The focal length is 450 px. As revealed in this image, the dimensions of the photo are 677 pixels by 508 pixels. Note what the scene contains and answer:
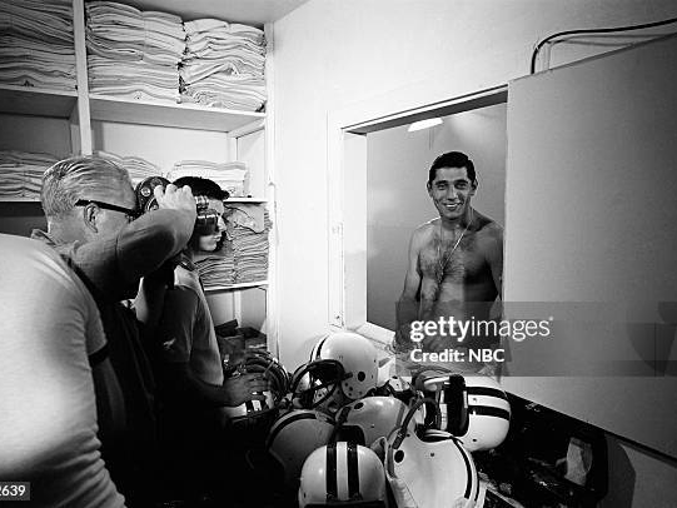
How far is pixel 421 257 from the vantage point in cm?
218

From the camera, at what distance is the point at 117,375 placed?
3.35 ft

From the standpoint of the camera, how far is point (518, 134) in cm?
104

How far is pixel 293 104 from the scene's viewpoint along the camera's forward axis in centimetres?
222

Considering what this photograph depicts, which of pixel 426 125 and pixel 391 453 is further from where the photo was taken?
pixel 426 125

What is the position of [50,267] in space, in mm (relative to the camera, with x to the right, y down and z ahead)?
(-407, 19, 630)

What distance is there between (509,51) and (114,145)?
193 centimetres

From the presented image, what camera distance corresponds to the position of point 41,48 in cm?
177

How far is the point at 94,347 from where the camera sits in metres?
0.78

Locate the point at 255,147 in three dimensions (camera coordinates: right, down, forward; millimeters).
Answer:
(-462, -597, 2514)

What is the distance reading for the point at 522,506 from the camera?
111 cm

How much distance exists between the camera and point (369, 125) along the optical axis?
1.81 metres

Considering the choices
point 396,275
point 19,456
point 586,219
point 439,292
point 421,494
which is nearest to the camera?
point 19,456

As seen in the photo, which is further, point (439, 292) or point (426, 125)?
point (426, 125)

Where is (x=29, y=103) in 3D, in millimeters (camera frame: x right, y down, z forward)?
(-1301, -634, 1869)

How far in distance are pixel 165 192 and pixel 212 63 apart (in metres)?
1.20

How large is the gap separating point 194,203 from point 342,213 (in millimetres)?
798

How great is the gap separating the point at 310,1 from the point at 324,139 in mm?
630

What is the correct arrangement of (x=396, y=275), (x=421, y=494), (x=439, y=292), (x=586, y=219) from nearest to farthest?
(x=586, y=219) → (x=421, y=494) → (x=439, y=292) → (x=396, y=275)

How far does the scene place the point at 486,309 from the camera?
1.97m

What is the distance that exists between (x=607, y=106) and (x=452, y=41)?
67 centimetres

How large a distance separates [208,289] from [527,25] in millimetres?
1756
